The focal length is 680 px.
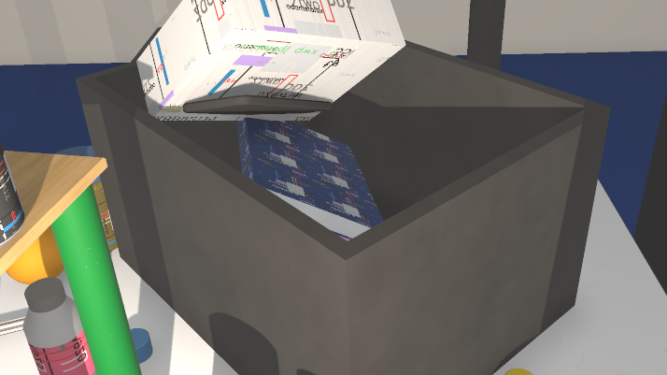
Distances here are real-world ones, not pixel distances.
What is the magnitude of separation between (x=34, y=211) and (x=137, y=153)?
24.3 cm

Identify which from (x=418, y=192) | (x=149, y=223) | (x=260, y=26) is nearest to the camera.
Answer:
(x=260, y=26)

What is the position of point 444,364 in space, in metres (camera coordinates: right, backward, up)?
(0.088, -0.539, -0.140)

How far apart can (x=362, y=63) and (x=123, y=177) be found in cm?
25.9

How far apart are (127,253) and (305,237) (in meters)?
0.388

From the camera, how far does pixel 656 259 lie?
3.104 feet

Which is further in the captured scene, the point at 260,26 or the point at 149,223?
the point at 149,223

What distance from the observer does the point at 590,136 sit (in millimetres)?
560

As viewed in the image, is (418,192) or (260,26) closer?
(260,26)

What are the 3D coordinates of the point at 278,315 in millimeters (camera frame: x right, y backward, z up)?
(-41, -507, -95)

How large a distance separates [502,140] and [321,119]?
289 mm

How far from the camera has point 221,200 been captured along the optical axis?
508 millimetres

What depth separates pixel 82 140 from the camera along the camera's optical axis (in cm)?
259.1

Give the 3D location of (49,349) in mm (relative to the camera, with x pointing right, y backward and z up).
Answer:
(-237, -575, -135)

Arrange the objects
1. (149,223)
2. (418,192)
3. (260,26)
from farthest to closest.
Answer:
(418,192) → (149,223) → (260,26)

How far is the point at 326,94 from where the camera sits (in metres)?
0.706

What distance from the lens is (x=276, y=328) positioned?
518mm

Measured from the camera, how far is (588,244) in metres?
0.764

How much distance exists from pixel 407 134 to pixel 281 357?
32.1cm

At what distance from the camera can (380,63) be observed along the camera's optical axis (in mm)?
667

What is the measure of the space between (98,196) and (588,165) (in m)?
0.507

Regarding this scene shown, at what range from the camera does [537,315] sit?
62.7cm
